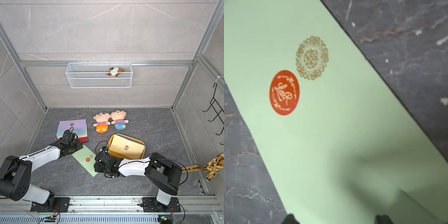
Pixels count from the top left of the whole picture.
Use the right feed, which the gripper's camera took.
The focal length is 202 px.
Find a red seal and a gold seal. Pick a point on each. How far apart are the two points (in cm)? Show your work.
Red seal: pixel (284, 93), depth ≈ 14.6 cm
Gold seal: pixel (312, 58), depth ≈ 13.2 cm
Gap across the image ≈ 3.0 cm
Depth gap = 14.6 − 13.2 = 1.4 cm
Distance = √(gap across the image² + depth gap²) = √(3.0² + 1.4²) = 3.3 cm
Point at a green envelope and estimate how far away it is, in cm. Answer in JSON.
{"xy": [342, 139], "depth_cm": 12.0}
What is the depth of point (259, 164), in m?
0.16
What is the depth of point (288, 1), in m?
0.14
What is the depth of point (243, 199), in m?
0.17
